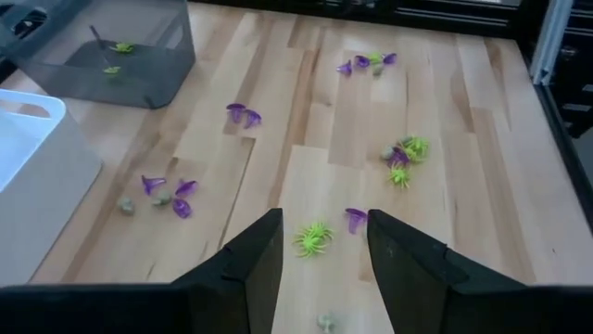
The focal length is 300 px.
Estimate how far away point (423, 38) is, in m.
0.479
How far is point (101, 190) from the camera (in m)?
0.314
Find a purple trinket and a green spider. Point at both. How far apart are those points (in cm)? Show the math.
Purple trinket: at (357, 219), depth ≈ 30.3 cm
Green spider: at (312, 237), depth ≈ 28.5 cm
Difference across the image ≈ 4.8 cm
Depth difference = 30.3 - 28.5 = 1.8 cm
Distance = √(difference across the image² + depth difference²) = √(4.8² + 1.8²) = 5.1 cm
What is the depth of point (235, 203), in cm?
31.0
